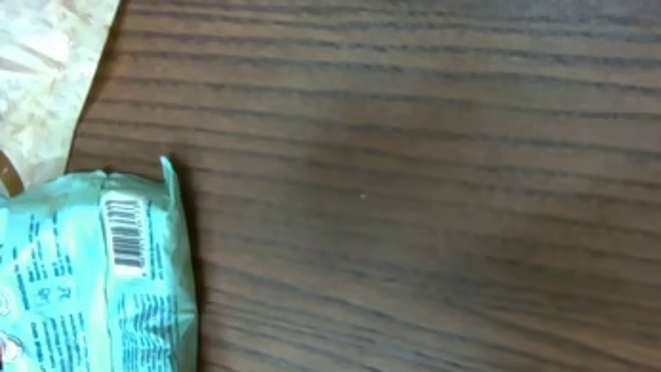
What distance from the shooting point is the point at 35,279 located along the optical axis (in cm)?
21.1

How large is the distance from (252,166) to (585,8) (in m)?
0.12

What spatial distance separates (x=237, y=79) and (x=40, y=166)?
7.9cm

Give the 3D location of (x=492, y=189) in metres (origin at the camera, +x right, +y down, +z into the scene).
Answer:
(0.054, 0.001, 0.204)

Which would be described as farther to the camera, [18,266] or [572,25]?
[18,266]

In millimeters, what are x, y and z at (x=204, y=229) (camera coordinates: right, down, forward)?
(-46, 16, 225)

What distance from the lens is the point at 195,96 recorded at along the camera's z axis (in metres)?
0.21

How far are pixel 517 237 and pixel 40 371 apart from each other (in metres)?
0.17

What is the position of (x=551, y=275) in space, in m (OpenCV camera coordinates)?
(0.075, 0.030, 0.206)

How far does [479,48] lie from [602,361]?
116mm

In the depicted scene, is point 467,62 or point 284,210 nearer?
point 467,62

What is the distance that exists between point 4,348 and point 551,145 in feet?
0.65

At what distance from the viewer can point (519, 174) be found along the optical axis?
201 mm

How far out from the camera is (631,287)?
0.665 feet

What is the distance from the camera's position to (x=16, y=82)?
0.20 m

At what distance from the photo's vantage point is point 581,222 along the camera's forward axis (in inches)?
7.90

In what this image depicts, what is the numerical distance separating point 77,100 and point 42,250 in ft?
0.17

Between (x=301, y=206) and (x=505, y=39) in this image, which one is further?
(x=301, y=206)

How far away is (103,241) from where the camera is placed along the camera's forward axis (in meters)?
0.21

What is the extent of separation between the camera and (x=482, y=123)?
0.655 ft

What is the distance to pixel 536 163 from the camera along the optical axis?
19.9cm
